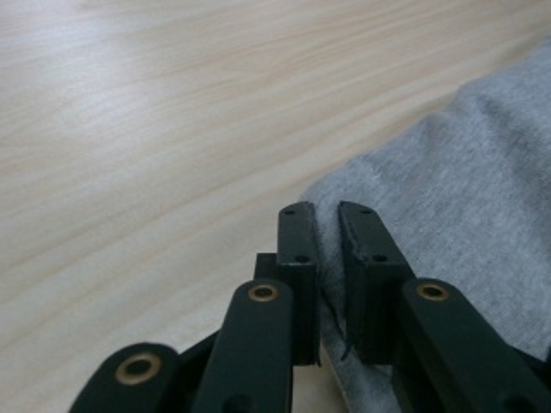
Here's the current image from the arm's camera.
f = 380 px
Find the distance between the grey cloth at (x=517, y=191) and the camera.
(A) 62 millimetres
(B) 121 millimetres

B

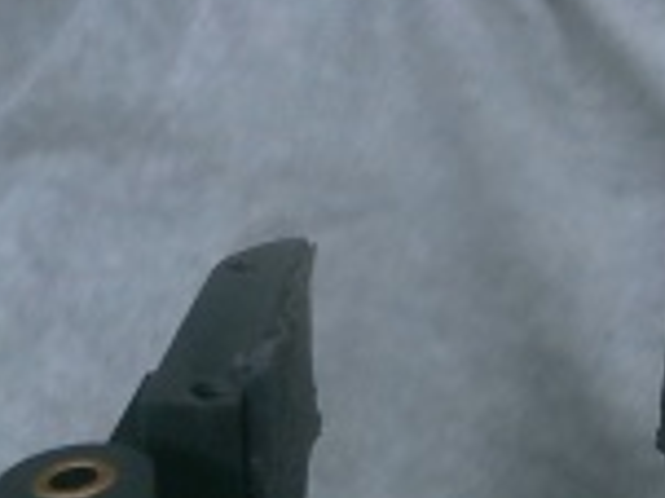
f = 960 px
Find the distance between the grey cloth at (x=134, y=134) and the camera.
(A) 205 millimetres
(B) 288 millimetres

A

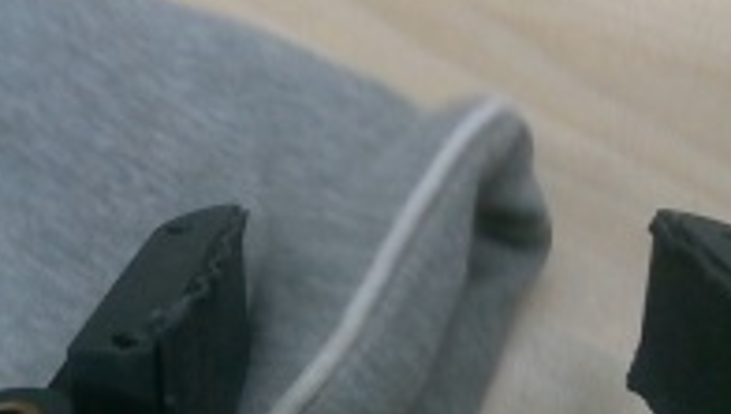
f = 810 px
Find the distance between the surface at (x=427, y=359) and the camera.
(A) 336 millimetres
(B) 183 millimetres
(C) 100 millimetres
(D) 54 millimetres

C

